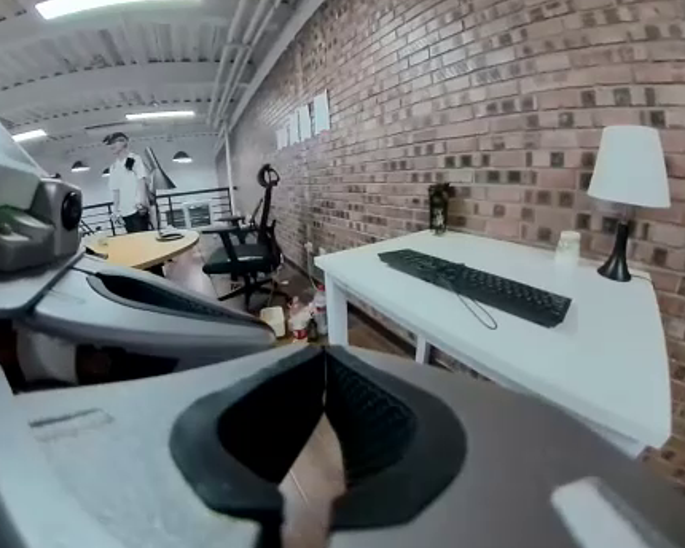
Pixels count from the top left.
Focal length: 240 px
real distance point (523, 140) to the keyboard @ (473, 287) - 583 mm
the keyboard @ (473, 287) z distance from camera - 464 mm
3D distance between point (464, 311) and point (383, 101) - 1136 mm
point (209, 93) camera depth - 3196 mm
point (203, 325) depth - 87 mm
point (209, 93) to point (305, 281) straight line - 3953 mm
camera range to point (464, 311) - 432 mm
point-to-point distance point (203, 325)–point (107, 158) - 5961 mm
